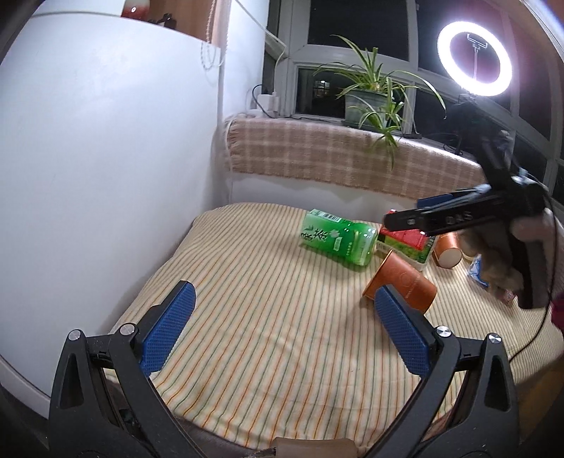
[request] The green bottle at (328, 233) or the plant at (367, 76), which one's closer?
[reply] The green bottle is nearer the lens.
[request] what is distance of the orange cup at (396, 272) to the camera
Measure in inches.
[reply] The camera is 8.9 inches from the orange cup at (396, 272).
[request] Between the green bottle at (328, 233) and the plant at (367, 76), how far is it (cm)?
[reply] Looks like 47.4 centimeters.
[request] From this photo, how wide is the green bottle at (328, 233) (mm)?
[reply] Just about 58 millimeters.
